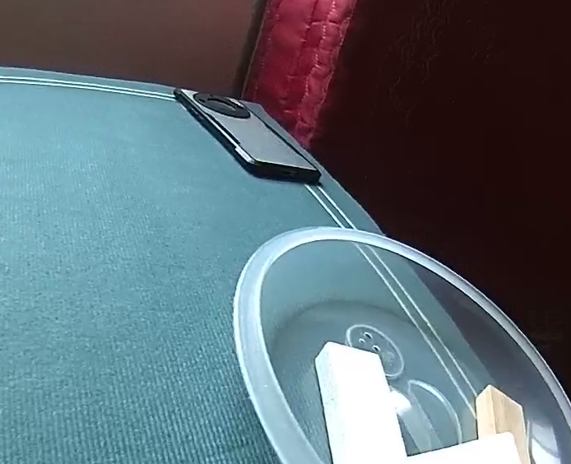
**How far does the point at [321, 238] lie from the point of view of this shot?
(1) 27.8 cm
(2) 59.7 cm**
(1) 27.8 cm

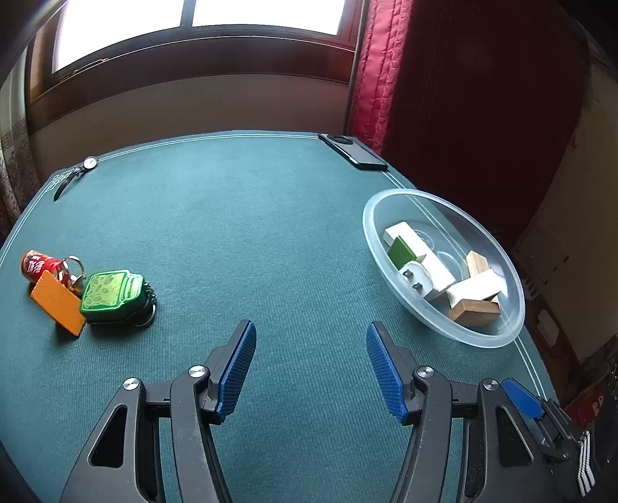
**How far does the point at [144, 179] lie from the point of view of this shot?
(1) 38.3 cm
(2) 26.8 cm**
(2) 26.8 cm

